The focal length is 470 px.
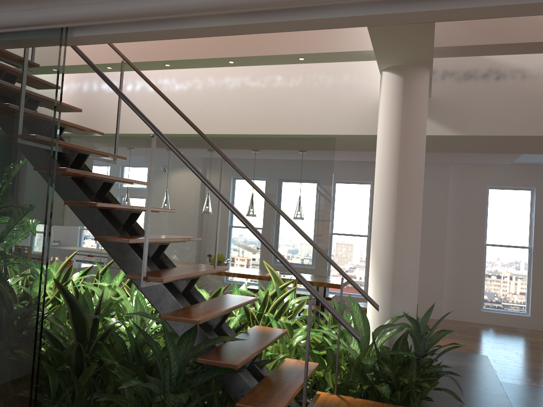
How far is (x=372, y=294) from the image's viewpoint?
10.3 feet

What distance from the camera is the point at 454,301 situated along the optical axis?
808cm

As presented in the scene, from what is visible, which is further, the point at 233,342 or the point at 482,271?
the point at 482,271

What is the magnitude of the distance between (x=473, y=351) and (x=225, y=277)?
3.59 meters

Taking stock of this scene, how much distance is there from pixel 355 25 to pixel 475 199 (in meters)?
7.02

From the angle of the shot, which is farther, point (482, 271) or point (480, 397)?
point (482, 271)

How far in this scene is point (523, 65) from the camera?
12.0 feet

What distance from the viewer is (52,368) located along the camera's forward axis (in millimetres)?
2359

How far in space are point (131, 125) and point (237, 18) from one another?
3.07 metres

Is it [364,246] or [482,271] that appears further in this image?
[364,246]

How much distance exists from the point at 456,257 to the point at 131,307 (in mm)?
6230

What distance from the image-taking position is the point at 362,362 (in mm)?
2802

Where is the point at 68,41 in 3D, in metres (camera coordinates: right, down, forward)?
(-0.97, -0.77, 2.24)

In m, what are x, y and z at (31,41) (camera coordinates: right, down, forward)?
(-1.10, -0.75, 2.16)

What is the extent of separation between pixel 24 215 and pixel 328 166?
2.69 meters

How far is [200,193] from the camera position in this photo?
4.60 m

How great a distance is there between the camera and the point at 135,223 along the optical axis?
2.79 m

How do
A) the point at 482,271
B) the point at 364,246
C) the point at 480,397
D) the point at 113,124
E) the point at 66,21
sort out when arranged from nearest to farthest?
the point at 66,21, the point at 480,397, the point at 113,124, the point at 482,271, the point at 364,246

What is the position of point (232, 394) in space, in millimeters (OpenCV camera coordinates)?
(-190, 933, 2294)

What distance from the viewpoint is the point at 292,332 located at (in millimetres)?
3330

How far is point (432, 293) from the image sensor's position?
8085 mm

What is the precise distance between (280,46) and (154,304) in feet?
6.79

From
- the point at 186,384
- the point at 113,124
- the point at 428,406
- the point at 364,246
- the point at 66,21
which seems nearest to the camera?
the point at 66,21
